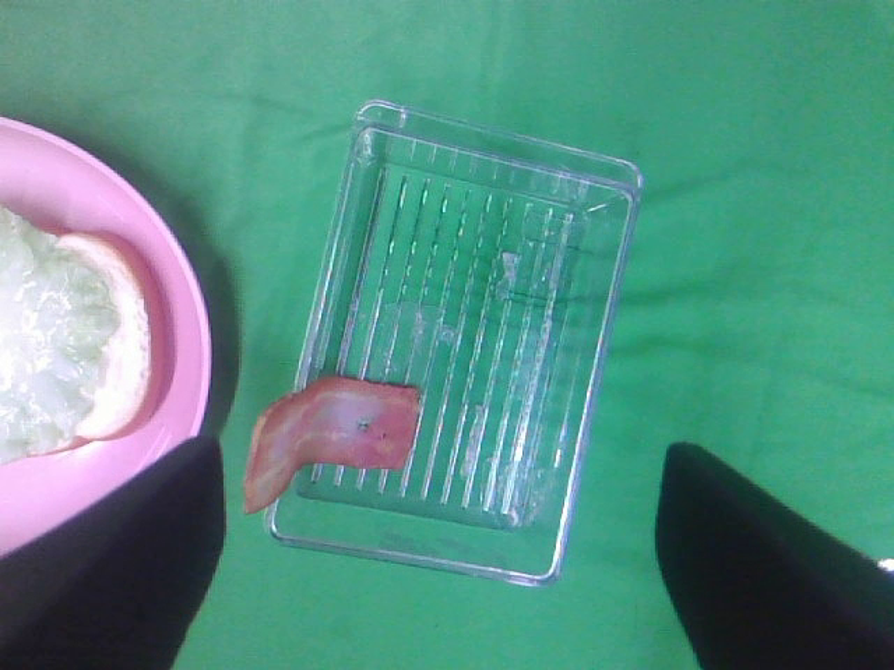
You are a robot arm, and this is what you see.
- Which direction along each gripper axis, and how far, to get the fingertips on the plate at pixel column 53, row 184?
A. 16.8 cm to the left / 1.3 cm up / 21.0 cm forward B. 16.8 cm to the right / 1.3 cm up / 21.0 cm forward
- A.
